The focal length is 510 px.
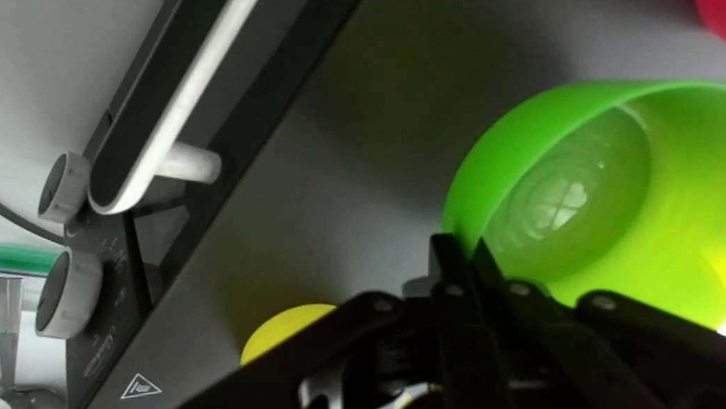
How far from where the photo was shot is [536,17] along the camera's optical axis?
185mm

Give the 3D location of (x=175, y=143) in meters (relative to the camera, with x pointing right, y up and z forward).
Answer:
(-0.065, 0.021, 0.178)

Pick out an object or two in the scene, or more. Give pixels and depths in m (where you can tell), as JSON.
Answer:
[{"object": "green bowl", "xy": [670, 237], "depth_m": 0.209}, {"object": "cup", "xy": [286, 324]}]

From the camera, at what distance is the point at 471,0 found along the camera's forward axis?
6.84 inches

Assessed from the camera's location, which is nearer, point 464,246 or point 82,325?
point 464,246

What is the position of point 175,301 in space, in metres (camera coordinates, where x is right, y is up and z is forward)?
(-0.075, -0.039, 0.205)

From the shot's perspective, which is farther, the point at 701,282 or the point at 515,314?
the point at 701,282

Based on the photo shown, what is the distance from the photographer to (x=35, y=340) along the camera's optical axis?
0.434m

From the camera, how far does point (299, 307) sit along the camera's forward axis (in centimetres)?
22.4

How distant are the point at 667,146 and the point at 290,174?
14.5cm

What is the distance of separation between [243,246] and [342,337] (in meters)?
0.104

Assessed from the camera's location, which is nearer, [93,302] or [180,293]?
[180,293]

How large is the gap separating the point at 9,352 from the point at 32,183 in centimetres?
15.9

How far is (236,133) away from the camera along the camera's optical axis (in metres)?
0.193

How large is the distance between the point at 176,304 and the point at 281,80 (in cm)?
9.9

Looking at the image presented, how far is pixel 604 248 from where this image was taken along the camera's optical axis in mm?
223

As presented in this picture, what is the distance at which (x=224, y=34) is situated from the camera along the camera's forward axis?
0.149 metres

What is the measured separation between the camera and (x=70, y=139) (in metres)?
0.362
